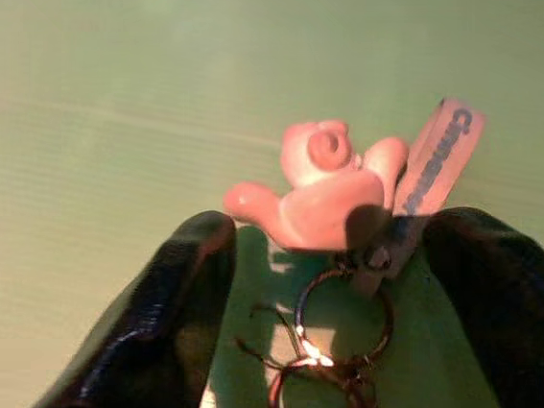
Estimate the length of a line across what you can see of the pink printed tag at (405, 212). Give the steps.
Physical size: about 6.0 cm
Edge pixels: (361, 292), (466, 106)
Size in the image = sqrt((466 - 361)^2 + (292 - 106)^2) = 214 px
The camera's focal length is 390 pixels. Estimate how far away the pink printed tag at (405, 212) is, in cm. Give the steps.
Depth = focal length * physical size / size in the image = 390 * 6.0 / 214 = 10.9 cm
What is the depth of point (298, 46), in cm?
14.4
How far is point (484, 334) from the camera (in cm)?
7.8
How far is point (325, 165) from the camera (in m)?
0.10
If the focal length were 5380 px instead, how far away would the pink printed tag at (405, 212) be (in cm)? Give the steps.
Depth = focal length * physical size / size in the image = 5380 * 6.0 / 214 = 150.8 cm
